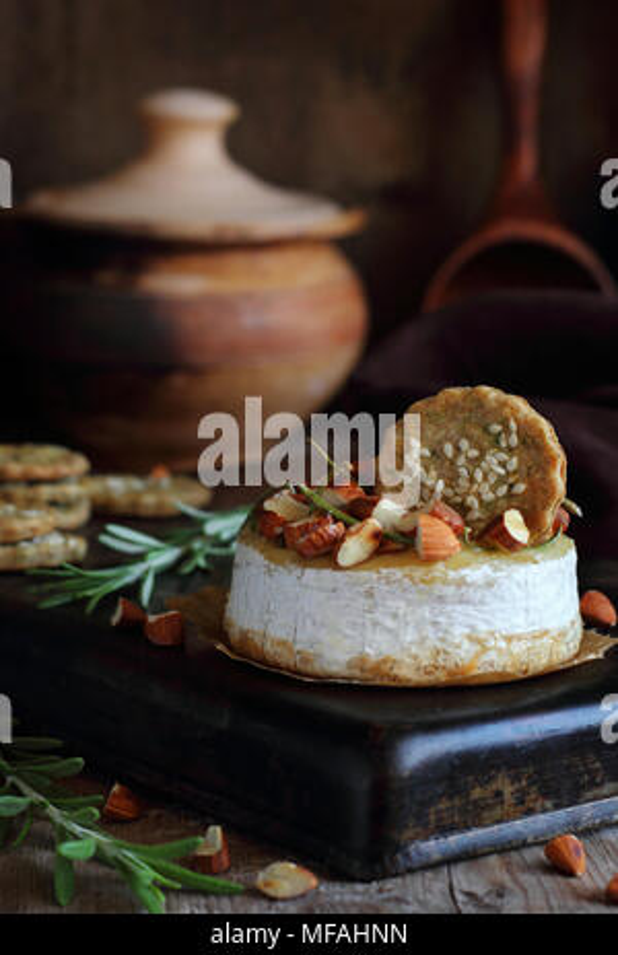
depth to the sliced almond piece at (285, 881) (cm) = 67.2
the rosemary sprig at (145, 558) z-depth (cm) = 83.6
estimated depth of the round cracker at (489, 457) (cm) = 73.2
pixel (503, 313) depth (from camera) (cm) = 101.6
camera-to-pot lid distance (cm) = 114.3
